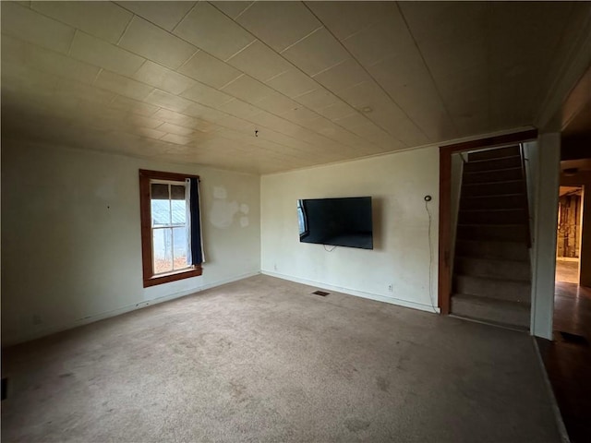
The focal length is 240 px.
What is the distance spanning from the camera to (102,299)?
3.47 metres

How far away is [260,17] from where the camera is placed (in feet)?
3.82

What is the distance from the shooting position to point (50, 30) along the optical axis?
47.7 inches

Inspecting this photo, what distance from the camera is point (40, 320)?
2979 mm

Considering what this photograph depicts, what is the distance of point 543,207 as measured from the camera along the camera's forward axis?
2.66m

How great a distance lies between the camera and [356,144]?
332 cm

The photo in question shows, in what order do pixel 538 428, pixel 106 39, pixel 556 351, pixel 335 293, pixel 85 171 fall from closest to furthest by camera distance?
pixel 106 39, pixel 538 428, pixel 556 351, pixel 85 171, pixel 335 293

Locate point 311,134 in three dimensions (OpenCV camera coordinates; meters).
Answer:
(0.19, -1.03, 2.87)

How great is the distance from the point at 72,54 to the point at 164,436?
7.92ft

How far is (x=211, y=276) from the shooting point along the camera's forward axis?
190 inches

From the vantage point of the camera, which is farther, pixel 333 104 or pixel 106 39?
pixel 333 104

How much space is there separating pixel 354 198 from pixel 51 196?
13.6 feet

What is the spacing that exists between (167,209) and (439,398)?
444cm

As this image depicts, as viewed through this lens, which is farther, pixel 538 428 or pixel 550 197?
pixel 550 197

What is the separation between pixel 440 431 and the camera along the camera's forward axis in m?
1.59

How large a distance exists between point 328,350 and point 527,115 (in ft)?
10.2

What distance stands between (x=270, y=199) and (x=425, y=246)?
3.37 meters

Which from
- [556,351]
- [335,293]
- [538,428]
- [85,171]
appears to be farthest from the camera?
[335,293]

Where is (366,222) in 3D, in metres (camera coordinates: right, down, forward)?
(1.12, 0.02, 3.87)

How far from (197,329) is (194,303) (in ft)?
3.30

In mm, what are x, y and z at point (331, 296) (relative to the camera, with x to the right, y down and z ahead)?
(636, 1313, 4238)

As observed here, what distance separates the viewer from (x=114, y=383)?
2.11m

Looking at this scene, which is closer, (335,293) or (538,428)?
(538,428)
